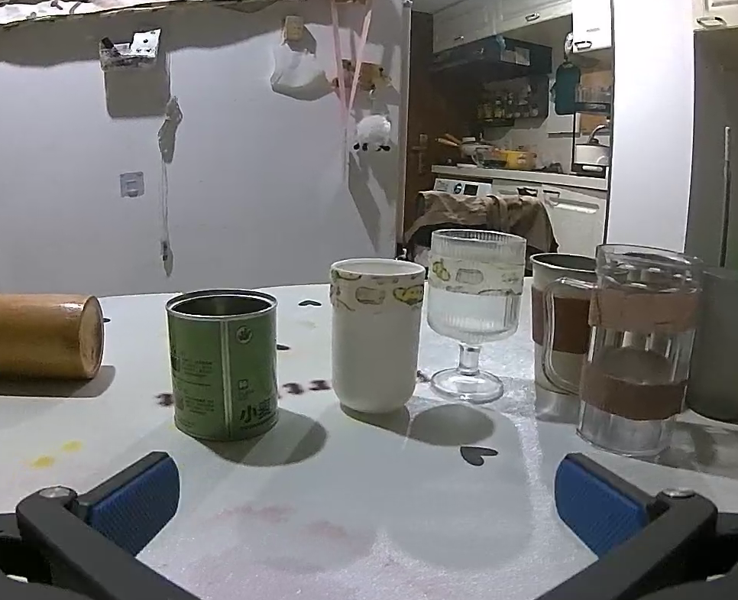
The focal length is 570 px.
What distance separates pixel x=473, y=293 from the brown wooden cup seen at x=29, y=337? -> 33.2 centimetres
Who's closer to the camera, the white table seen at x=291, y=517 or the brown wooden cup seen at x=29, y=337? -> The white table
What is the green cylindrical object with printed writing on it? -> An open metal can
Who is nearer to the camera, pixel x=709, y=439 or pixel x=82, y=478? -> Pixel x=82, y=478
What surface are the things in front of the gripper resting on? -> A white tabletop with small dark heart shapes
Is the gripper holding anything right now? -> No, its jaws are open and empty.
